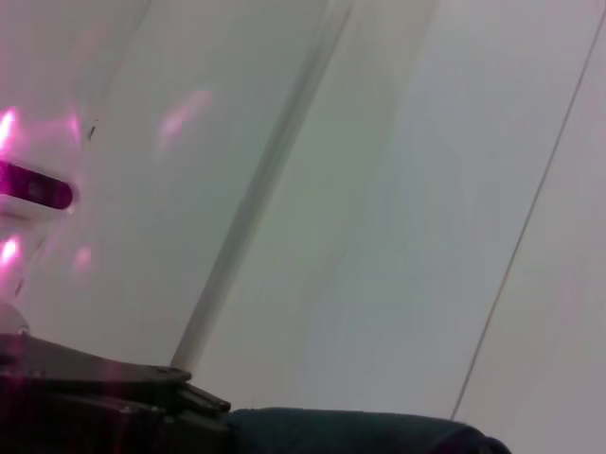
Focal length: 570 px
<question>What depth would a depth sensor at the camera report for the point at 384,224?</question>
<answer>About 34.8in.</answer>
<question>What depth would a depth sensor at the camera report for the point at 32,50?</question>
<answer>About 44.8in.</answer>
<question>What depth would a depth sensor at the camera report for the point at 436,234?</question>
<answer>About 30.7in.</answer>
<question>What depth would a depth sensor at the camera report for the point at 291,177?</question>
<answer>About 48.5in.</answer>
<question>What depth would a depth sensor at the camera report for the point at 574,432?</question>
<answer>About 20.9in.</answer>
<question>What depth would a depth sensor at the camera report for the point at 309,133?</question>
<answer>About 48.7in.</answer>
